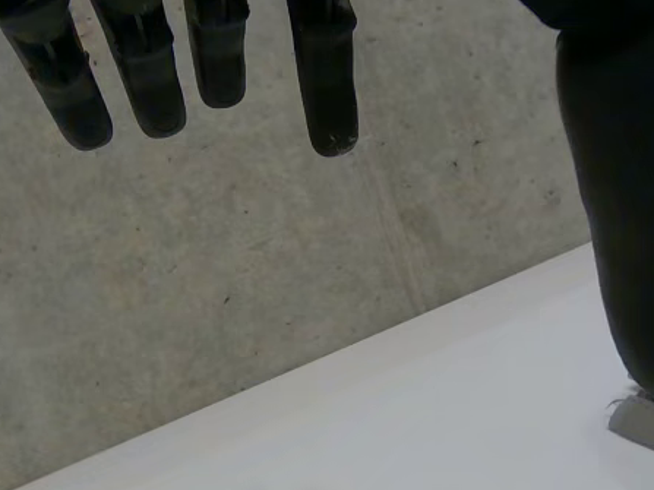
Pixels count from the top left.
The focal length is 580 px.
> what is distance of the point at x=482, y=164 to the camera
About 699 mm.
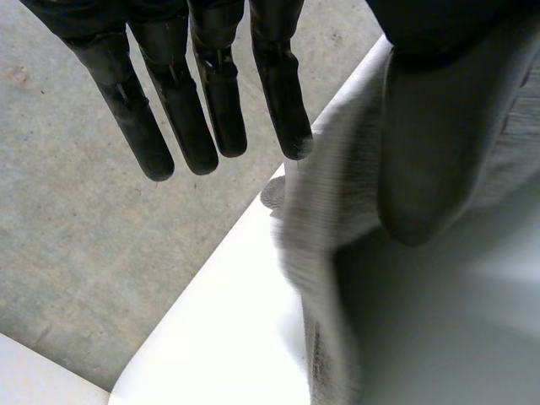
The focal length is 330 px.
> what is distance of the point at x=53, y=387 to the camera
About 460 mm.
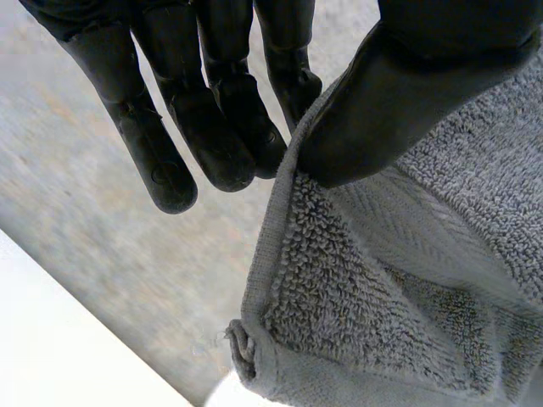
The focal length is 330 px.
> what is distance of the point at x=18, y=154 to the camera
About 595 mm.
